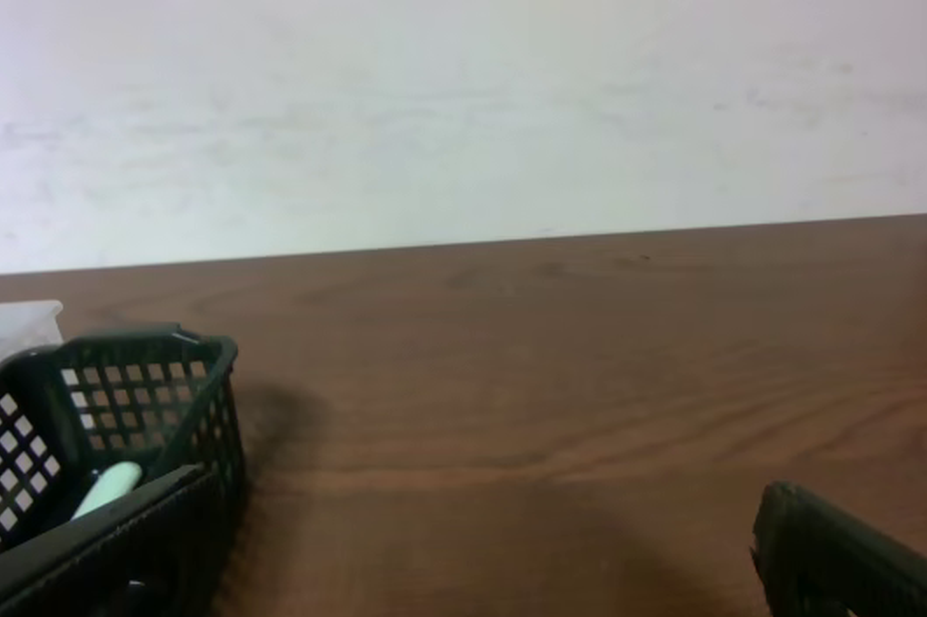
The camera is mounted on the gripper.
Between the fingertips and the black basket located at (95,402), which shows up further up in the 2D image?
the black basket located at (95,402)
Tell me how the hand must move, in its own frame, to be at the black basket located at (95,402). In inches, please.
left 8.9 inches / down 4.4 inches / forward 7.9 inches
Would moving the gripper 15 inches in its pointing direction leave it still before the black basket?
nope
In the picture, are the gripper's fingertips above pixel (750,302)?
nope
